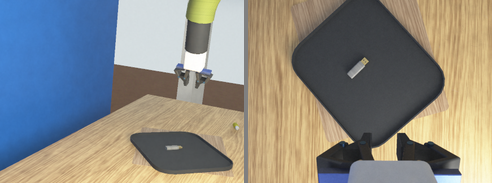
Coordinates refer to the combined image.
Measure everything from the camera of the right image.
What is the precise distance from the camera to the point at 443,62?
369 mm

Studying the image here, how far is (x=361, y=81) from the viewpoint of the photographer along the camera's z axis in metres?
0.377

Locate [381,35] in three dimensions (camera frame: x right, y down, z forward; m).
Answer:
(0.024, -0.117, 0.375)

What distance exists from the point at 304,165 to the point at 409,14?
38.9 centimetres

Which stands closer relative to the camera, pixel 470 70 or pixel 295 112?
pixel 470 70

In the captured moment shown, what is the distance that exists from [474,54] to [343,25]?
0.898 ft

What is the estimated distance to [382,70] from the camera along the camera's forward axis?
0.374 m

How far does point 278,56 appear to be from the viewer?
0.395 meters

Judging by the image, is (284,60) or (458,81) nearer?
(458,81)

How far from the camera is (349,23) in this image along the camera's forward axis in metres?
0.381

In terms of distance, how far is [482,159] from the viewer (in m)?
0.361

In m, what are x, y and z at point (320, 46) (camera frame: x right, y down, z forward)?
(-0.106, -0.096, 0.384)

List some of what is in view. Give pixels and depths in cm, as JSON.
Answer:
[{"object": "tray", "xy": [382, 81], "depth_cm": 37.4}, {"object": "plug", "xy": [357, 67], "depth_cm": 36.9}]

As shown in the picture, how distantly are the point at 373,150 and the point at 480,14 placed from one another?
353 millimetres

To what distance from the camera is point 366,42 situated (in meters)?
0.377

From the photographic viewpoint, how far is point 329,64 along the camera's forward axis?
0.382m

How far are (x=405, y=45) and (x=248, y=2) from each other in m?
0.359
